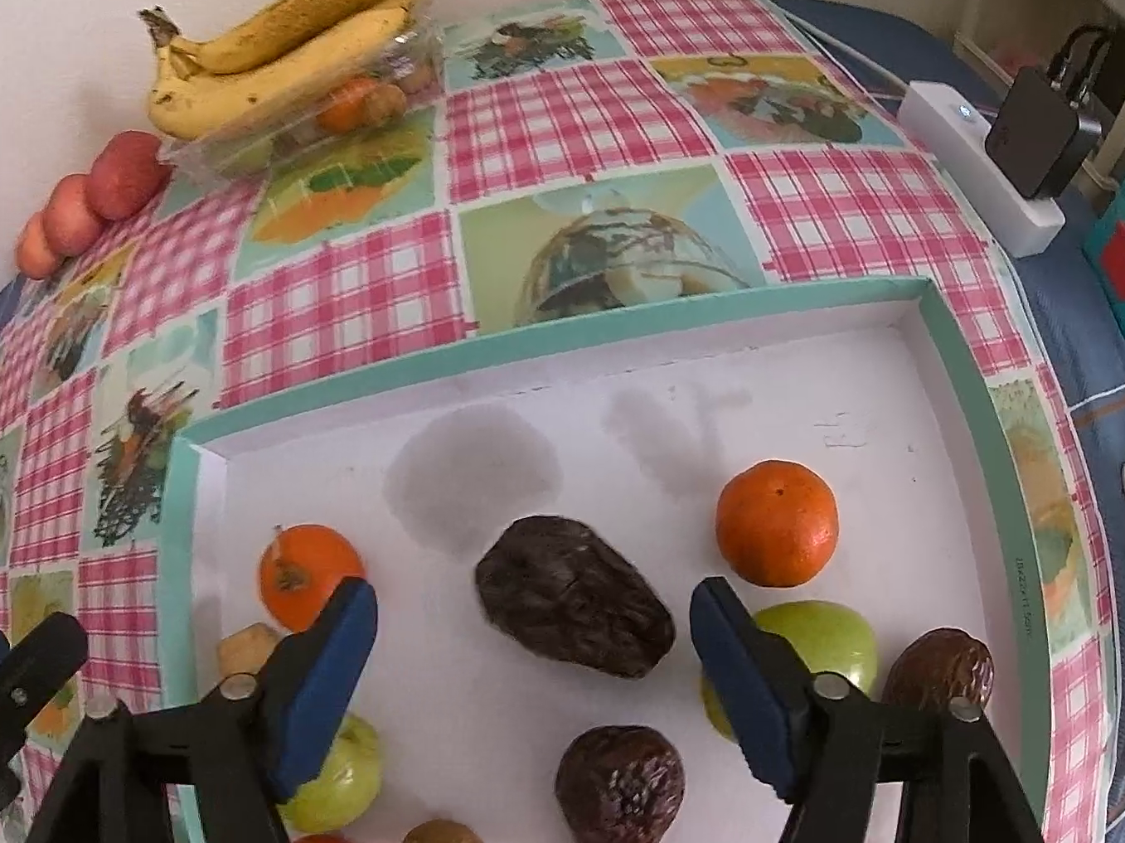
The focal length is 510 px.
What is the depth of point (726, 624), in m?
0.089
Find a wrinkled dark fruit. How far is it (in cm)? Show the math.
Location: (553, 583)
Edges: (534, 653), (618, 553)
Span in the image = sqrt((618 - 534)**2 + (653 - 553)**2) = 131 px
Actual span ~ 3.4 cm
Distance = focal length * actual span / span in the image = 510 * 3.4 / 131 = 13.2 cm
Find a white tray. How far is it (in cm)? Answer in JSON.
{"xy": [617, 422], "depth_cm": 16.5}
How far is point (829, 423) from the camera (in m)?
0.151
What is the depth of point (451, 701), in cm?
14.5
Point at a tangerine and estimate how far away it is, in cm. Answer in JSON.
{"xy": [778, 526], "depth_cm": 11.9}
